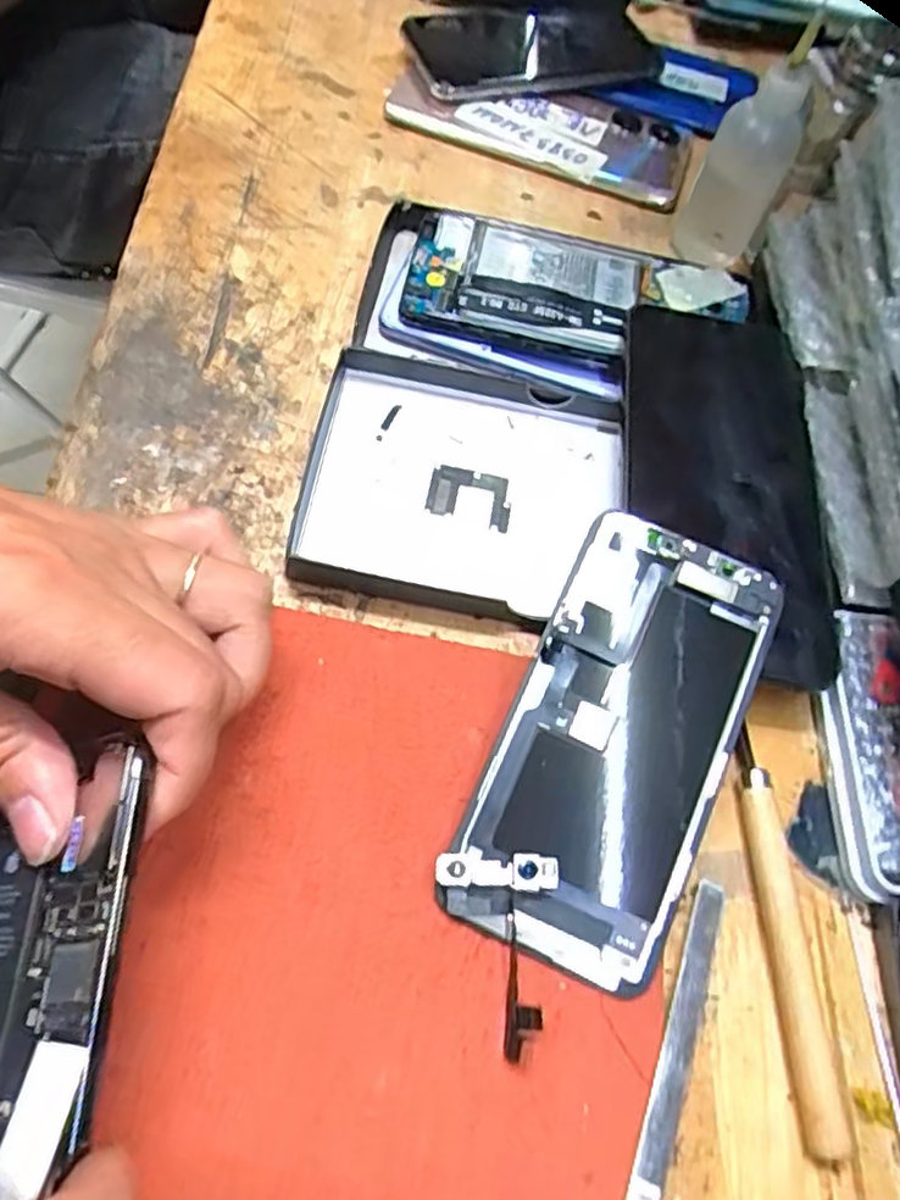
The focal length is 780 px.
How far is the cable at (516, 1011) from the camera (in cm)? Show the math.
Edge pixels: (513, 895), (509, 1063)
Physical size ~ 4.7 cm
Size in pixels = sqrt((513 - 509)**2 + (1063 - 895)**2) = 168 px
Distance = focal length * physical size / size in pixels = 780 * 4.7 / 168 = 21.8 cm
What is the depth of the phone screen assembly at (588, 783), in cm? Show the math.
Edge pixels: (706, 547), (529, 954)
Physical size ~ 13.8 cm
Size in pixels = sqrt((706 - 529)**2 + (954 - 547)**2) = 444 px
Distance = focal length * physical size / size in pixels = 780 * 13.8 / 444 = 24.2 cm
